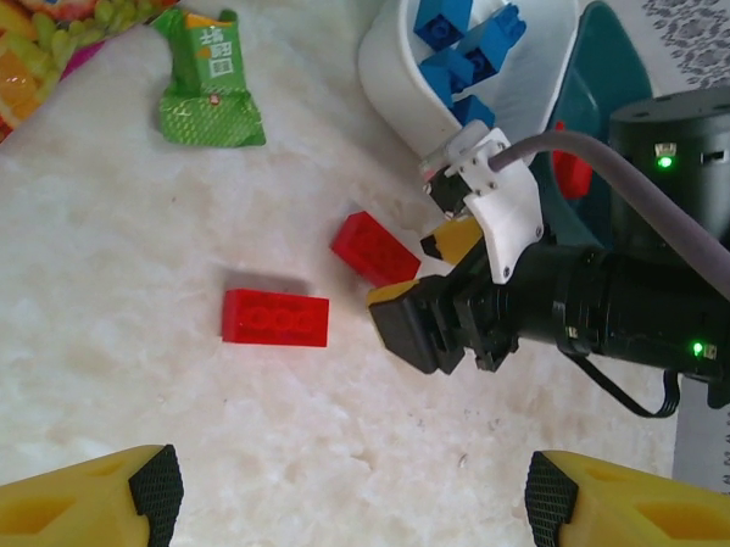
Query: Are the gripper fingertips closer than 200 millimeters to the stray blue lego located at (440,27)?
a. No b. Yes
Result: a
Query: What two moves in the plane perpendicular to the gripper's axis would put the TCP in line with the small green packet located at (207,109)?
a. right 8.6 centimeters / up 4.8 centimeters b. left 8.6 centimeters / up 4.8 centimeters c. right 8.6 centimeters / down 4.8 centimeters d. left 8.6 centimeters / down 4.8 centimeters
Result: b
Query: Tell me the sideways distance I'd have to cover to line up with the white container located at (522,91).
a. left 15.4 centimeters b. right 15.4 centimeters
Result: b
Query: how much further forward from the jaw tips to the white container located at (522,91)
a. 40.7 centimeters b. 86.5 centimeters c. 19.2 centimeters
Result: a
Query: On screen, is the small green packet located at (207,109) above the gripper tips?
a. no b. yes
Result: b
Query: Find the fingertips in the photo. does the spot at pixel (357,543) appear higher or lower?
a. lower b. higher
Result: a
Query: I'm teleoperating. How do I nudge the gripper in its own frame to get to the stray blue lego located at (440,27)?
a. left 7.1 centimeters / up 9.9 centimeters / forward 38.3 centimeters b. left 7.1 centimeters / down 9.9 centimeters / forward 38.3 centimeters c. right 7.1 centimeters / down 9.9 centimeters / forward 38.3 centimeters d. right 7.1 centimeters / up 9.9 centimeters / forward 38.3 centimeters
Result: d
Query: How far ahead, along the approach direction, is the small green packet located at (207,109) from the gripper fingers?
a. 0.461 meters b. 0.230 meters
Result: b
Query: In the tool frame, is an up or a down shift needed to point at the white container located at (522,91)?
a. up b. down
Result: a
